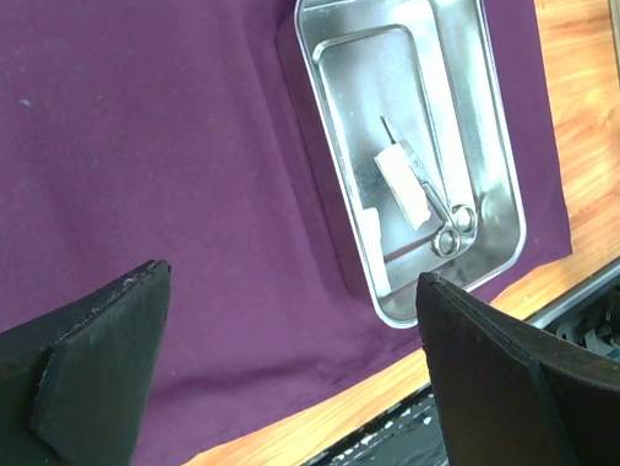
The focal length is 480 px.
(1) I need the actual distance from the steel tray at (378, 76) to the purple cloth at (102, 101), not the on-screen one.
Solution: 7.9 inches.
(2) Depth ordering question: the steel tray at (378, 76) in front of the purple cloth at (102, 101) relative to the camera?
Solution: No.
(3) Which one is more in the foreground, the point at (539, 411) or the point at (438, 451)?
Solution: The point at (539, 411).
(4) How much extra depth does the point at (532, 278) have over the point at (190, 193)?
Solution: 6.8 inches.
